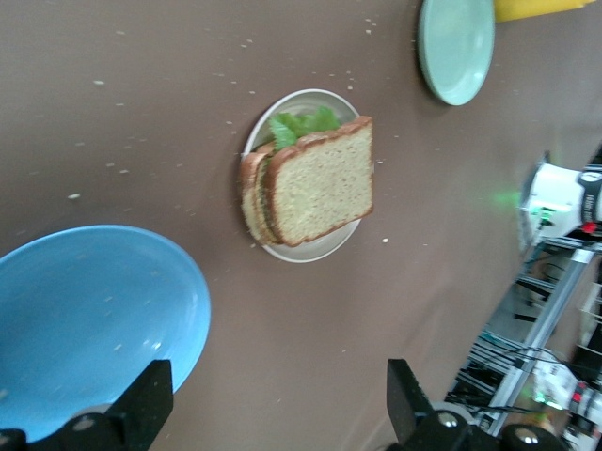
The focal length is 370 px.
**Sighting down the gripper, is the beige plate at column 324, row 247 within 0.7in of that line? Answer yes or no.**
no

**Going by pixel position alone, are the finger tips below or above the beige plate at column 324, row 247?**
below

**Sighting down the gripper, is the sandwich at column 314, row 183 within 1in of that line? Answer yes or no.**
no

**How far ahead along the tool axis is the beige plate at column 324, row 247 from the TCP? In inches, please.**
12.1in

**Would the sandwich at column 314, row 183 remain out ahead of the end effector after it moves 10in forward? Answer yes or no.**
no

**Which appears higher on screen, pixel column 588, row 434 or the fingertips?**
the fingertips

